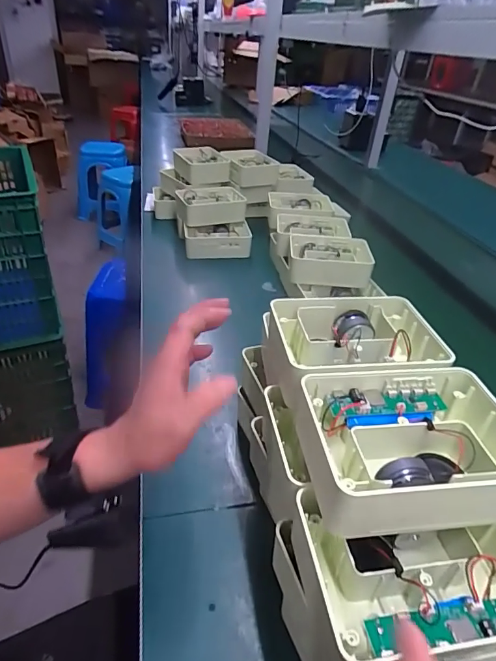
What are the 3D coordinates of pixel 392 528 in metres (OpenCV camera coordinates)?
(0.091, 0.125, 0.272)

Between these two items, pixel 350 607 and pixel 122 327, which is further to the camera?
pixel 122 327

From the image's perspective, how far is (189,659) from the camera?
33.8 centimetres

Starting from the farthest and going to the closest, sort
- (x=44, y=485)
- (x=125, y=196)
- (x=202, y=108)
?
(x=202, y=108) > (x=125, y=196) > (x=44, y=485)

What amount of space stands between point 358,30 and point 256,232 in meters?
0.50

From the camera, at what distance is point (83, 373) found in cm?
174.3

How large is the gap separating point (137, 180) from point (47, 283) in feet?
4.34

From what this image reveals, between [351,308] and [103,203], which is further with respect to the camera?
[103,203]

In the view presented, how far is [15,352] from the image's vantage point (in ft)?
3.70

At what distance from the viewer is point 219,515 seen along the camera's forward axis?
0.44m

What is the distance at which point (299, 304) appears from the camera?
16.29 inches

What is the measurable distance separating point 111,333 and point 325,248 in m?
0.90

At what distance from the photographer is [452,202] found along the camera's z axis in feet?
5.52

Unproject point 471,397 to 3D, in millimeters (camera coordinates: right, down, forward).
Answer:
(175, 52, 335)

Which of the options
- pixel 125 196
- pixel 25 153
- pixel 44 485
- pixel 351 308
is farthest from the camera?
pixel 125 196

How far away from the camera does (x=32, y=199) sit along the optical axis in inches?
37.70

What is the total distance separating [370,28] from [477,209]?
3.569 ft

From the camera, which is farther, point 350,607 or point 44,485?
point 44,485

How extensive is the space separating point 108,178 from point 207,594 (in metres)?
2.38

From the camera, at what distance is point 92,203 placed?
267.1cm

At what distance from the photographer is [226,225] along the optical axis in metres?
0.93

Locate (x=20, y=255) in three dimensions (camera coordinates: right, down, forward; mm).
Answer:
(-549, -182, 1013)

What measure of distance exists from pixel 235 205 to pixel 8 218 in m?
0.52
